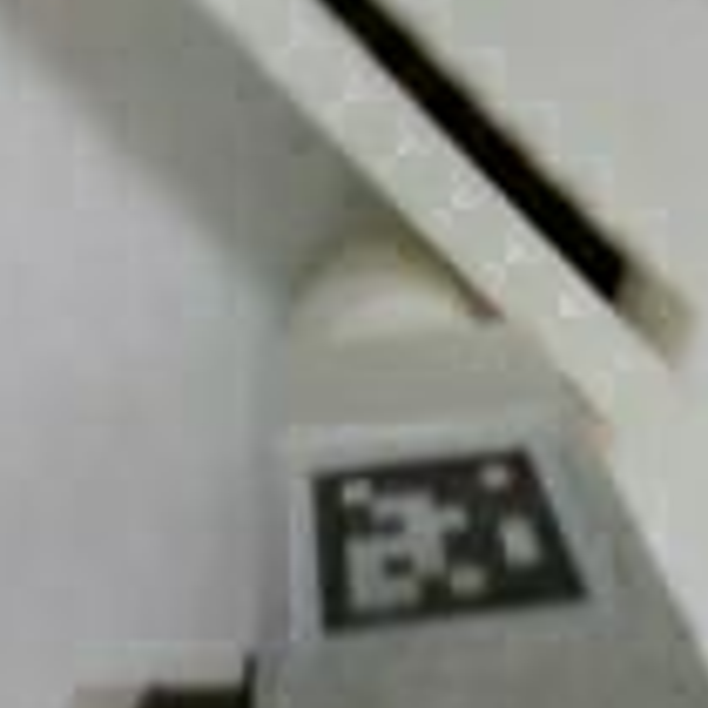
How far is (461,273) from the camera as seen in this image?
0.427ft

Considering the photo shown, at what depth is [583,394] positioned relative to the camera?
0.13 m

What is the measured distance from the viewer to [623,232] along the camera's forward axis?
0.12 metres

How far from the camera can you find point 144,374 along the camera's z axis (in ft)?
0.49

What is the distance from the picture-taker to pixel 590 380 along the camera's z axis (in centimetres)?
12.7

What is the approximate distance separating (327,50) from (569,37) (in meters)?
0.03

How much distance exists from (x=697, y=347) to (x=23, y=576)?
9.2 cm

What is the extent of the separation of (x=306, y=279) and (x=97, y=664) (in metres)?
0.04

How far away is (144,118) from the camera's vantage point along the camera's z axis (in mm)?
145

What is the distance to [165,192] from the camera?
146 millimetres

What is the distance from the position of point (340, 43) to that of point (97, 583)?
0.195 feet

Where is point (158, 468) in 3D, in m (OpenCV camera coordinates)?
(-0.027, 0.009, 0.150)

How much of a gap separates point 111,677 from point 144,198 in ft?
0.12

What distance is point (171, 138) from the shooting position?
0.478ft

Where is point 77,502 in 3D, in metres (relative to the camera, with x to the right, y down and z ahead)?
(-0.038, 0.011, 0.150)

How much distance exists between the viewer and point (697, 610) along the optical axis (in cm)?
13.0

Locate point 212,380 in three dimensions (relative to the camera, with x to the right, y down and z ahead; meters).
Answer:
(-0.020, 0.002, 0.149)

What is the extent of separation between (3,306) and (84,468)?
16mm
